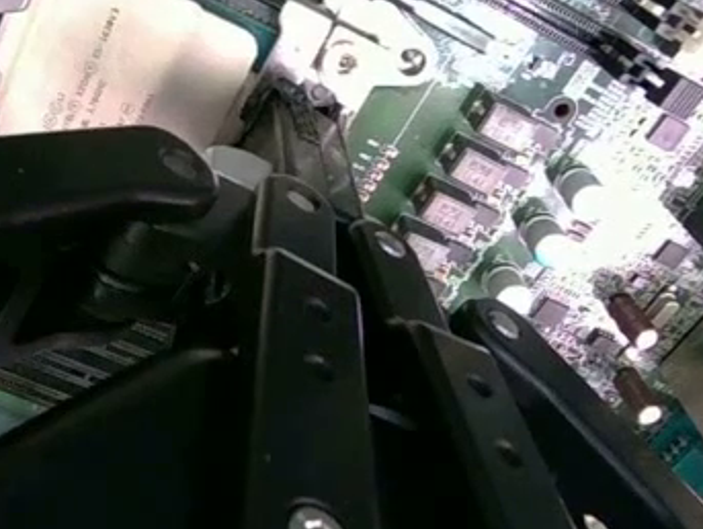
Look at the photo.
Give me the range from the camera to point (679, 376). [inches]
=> ~7.9 in
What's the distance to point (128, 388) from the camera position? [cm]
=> ~8.0 cm
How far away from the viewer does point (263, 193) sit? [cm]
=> ~12.0 cm
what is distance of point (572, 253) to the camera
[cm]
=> ~18.4 cm
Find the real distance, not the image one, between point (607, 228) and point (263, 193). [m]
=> ~0.092 m
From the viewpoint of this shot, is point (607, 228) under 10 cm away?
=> No
